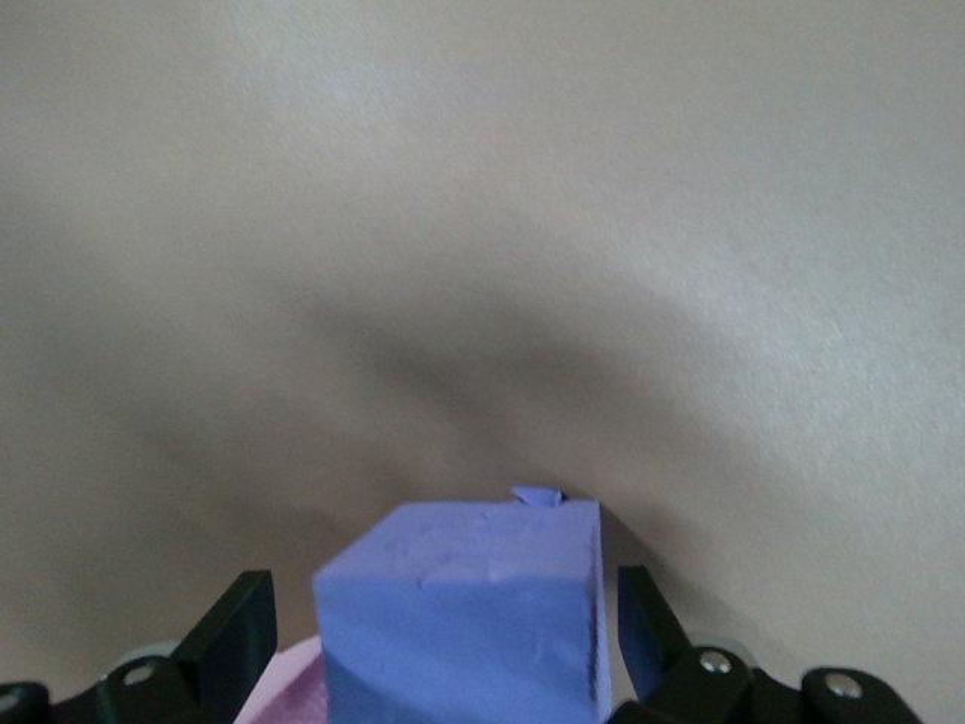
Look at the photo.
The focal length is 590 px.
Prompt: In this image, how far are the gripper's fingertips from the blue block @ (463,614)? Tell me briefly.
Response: The Euclidean distance from the gripper fingertips to the blue block @ (463,614) is 2.0 in.

